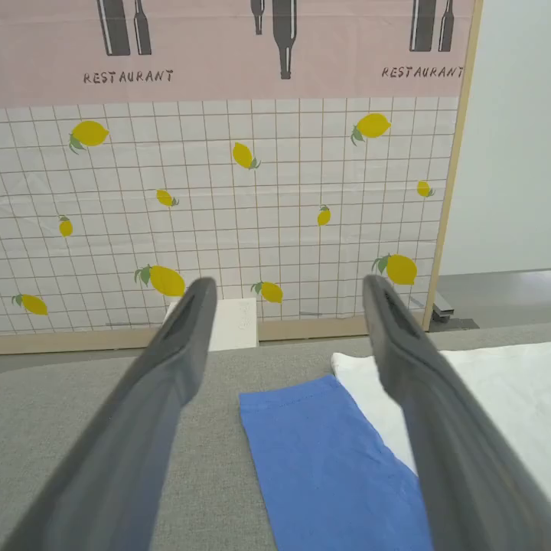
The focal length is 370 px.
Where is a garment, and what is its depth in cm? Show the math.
Location: (343, 502)
Opposite edges: (262, 491), (393, 456)
Apparent size = √((393 − 262)² + (491 − 456)²) = 136 px
Physical size ≈ 10.9 cm
Distance from the camera = focal length × physical size / apparent size = 370 × 10.9 / 136 = 29.7 cm
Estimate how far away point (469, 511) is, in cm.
5.2
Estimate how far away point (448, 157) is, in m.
0.84
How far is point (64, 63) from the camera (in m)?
0.70
